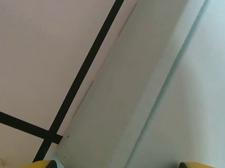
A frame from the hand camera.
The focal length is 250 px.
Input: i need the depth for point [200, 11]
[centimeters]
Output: Approx. 9.3 cm.
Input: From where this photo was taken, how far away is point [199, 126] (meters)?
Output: Approx. 0.098 m.
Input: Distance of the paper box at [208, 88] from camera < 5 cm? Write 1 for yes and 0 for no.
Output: 0
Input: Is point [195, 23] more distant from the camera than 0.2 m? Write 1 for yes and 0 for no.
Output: 0
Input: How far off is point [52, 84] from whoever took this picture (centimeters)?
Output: Approx. 10.5 cm.
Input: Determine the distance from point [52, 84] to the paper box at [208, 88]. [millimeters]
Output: Approx. 65 mm.
